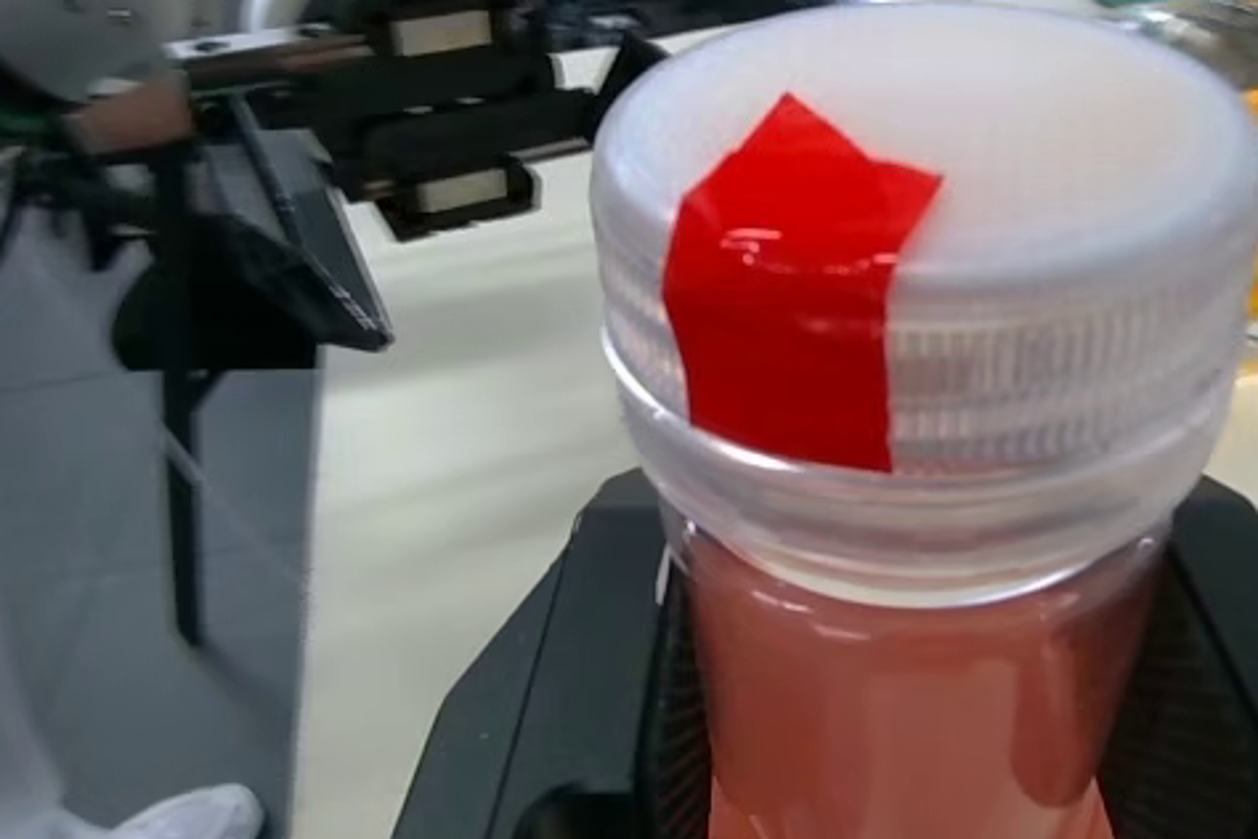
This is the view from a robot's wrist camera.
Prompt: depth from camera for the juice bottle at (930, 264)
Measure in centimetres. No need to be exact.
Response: 5 centimetres

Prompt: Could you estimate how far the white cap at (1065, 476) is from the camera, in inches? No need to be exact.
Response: 2 inches

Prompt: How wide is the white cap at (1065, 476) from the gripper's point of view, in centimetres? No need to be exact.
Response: 4 centimetres

